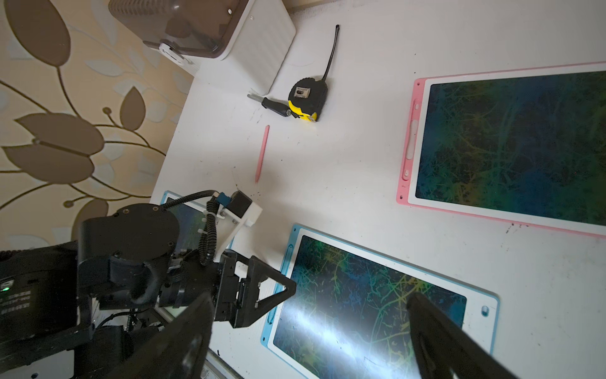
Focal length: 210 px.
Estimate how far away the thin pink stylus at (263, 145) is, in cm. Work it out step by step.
True size ≈ 11.9 cm
Opposite edges: (256, 183), (267, 125)
Size in the image = sqrt((267 - 256)^2 + (183 - 125)^2) = 59 px
Distance from the camera = focal length * true size / size in the image = 210 * 11.9 / 59 = 42.4 cm
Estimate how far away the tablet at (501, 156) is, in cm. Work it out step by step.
True size ≈ 18.8 cm
Opposite edges: (501, 71), (501, 219)
Size in the image = 219 - 71 = 148 px
Distance from the camera = focal length * true size / size in the image = 210 * 18.8 / 148 = 26.7 cm
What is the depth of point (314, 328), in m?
0.316
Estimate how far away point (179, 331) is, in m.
0.074
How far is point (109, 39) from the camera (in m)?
0.530
